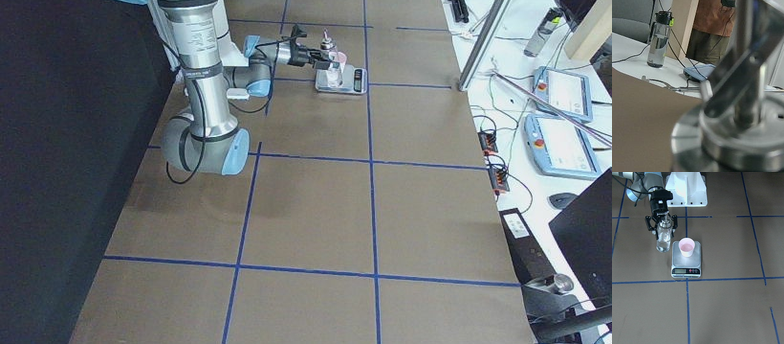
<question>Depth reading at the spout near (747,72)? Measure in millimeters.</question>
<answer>142</answer>
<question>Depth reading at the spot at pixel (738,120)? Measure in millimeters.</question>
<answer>153</answer>
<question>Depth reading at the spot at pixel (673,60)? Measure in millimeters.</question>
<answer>1352</answer>
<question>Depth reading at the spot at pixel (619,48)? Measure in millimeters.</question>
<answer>1329</answer>
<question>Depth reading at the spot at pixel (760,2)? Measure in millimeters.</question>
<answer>132</answer>
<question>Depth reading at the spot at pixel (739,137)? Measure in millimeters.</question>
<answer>145</answer>
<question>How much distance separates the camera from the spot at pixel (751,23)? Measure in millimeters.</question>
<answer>137</answer>
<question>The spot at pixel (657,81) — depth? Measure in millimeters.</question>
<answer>1055</answer>
